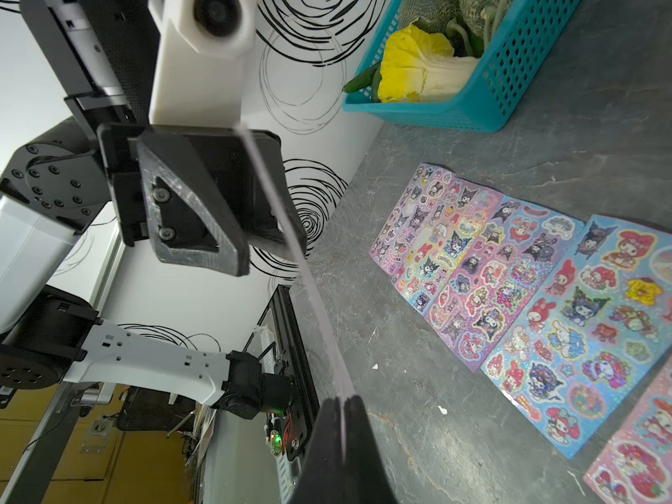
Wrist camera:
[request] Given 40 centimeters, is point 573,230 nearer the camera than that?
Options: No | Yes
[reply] Yes
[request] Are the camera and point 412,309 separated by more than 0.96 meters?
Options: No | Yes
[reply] No
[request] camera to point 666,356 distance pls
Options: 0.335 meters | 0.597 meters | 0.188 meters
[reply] 0.188 meters
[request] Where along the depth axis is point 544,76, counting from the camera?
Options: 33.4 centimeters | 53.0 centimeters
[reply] 33.4 centimeters
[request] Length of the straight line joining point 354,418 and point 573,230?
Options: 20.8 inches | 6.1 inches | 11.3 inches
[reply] 11.3 inches
